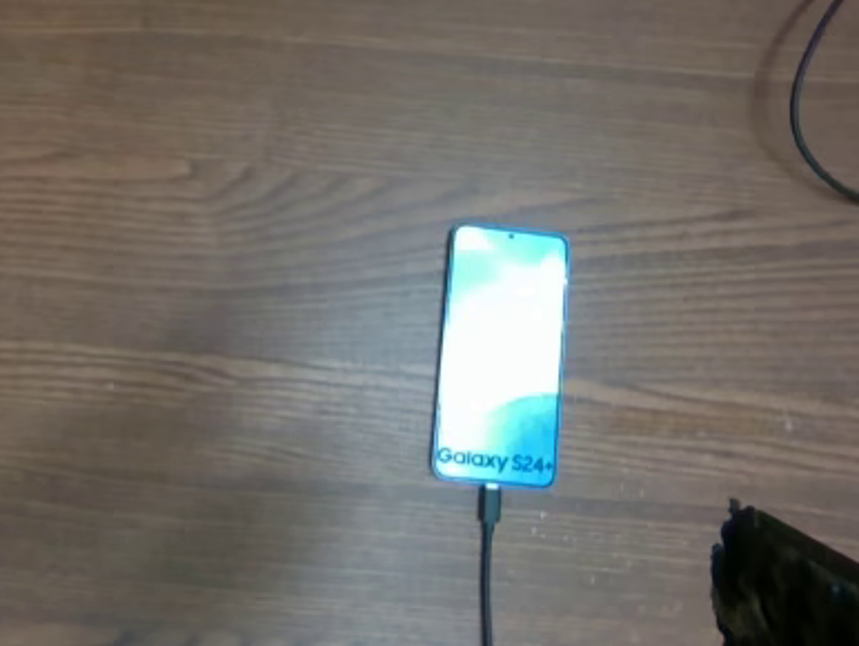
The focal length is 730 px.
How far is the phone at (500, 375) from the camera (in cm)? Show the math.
Real size ≈ 15.6 cm
Opposite edges: (493, 482), (510, 228)
Size in pixels = √((510 - 493)² + (482 - 228)²) = 255 px
Depth = focal length × real size / size in pixels = 730 × 15.6 / 255 = 44.7 cm
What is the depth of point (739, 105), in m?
0.488
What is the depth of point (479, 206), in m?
0.467
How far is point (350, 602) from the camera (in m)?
0.426
